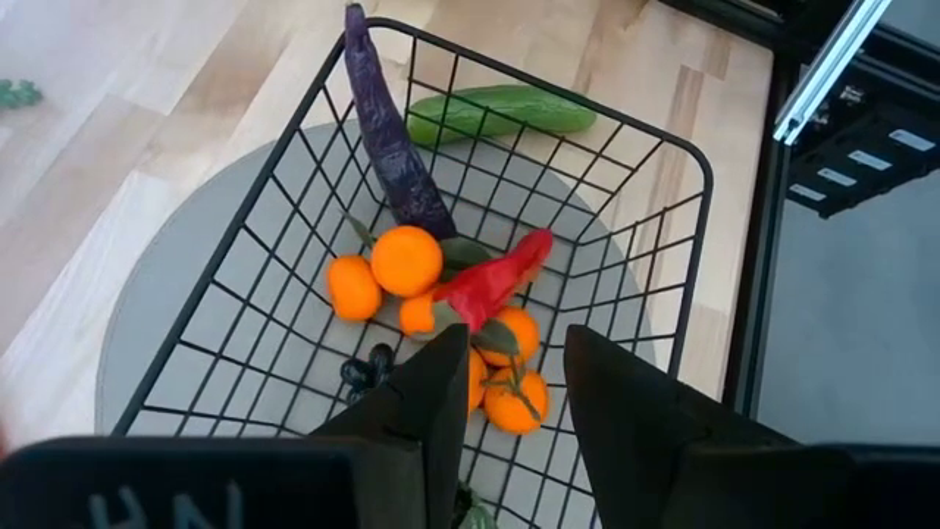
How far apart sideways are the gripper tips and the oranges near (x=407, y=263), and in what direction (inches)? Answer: 2.1 in left
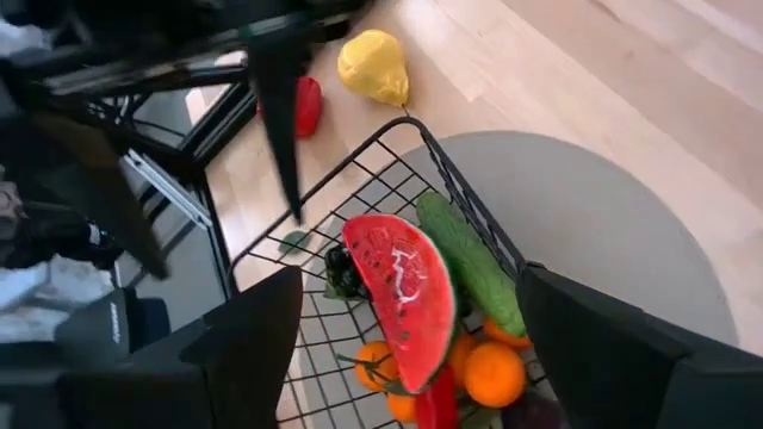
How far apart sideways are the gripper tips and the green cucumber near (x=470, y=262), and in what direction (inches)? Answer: 2.2 in right
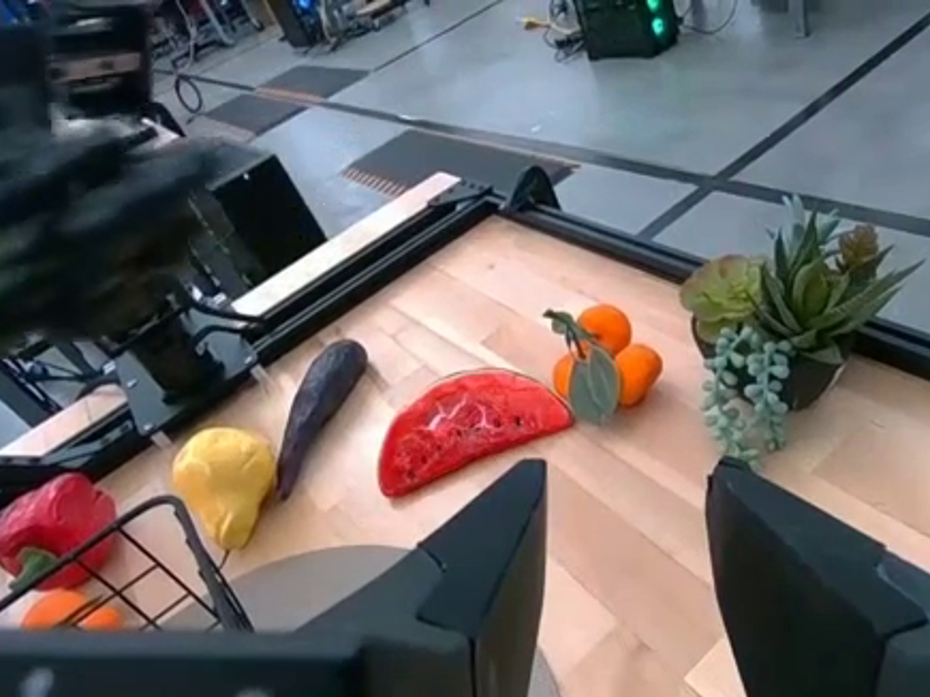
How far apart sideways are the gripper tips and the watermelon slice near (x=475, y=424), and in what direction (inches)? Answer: 3.2 in left
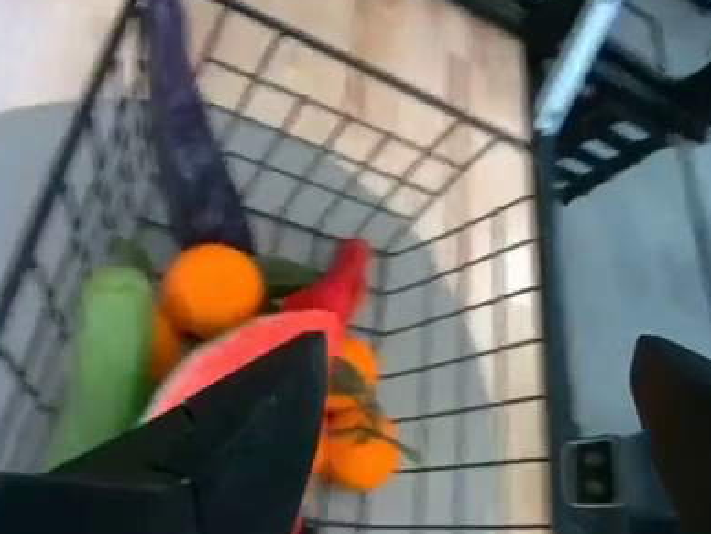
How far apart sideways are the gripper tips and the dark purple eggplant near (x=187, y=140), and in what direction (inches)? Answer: 4.8 in left
